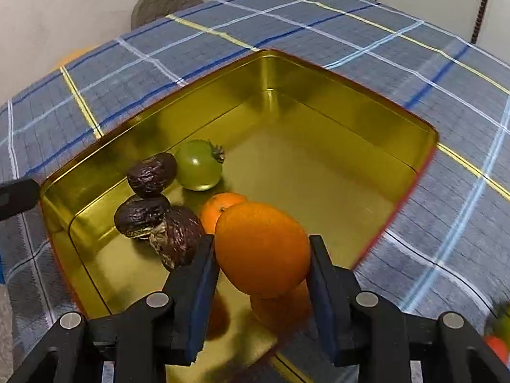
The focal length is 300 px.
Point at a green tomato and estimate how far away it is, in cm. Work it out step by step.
Location: (199, 160)
Opposite edges: (199, 140), (199, 190)
Apparent size = 190 - 140 = 50 px
True size ~ 3.5 cm
Distance = focal length * true size / apparent size = 300 * 3.5 / 50 = 21.0 cm
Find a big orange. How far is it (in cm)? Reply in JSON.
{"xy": [261, 245], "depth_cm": 9.7}
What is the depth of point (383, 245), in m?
0.181
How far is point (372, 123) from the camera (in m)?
0.226
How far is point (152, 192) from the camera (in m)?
0.176
